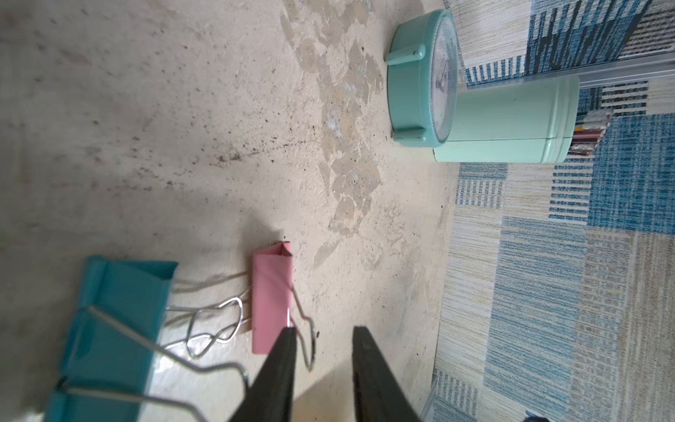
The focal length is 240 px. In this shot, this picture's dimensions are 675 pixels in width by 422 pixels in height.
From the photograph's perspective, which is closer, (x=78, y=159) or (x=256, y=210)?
(x=78, y=159)

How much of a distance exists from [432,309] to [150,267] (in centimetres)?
56.9

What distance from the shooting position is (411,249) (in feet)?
1.144

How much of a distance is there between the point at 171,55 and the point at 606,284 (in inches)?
30.51

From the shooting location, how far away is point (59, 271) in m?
0.070

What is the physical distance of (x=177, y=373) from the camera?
0.326 feet

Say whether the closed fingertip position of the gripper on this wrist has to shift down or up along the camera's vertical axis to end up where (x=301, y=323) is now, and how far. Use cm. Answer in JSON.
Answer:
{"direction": "down", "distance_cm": 2.6}

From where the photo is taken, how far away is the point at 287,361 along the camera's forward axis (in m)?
0.072

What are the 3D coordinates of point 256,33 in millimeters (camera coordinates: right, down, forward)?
(-34, -77, 113)

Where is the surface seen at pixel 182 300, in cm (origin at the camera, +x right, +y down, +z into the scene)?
(-5.9, 3.7, 9.8)

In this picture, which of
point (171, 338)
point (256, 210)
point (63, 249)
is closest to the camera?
point (63, 249)

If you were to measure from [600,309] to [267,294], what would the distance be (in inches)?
28.33

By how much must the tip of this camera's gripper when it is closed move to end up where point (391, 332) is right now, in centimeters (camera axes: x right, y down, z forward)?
(8.7, 11.0, 22.1)

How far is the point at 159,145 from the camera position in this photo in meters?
0.087

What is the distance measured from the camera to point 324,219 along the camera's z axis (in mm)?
171

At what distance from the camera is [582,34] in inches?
16.72

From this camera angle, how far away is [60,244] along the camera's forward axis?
7.0 cm

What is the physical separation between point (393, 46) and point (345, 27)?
0.077 meters

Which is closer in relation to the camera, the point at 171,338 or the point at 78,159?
the point at 78,159

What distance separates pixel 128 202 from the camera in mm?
81

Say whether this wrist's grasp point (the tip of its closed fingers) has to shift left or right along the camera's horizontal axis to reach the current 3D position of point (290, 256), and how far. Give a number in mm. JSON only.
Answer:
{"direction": "left", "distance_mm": 19}

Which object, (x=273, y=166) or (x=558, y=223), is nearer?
(x=273, y=166)

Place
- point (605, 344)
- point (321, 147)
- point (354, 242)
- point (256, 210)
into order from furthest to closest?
1. point (605, 344)
2. point (354, 242)
3. point (321, 147)
4. point (256, 210)

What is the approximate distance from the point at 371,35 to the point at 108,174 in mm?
204

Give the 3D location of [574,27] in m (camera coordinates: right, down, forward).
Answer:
(0.436, -0.290, 0.414)

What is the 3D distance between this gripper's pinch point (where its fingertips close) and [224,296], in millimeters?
53

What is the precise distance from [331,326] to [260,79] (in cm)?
17.3
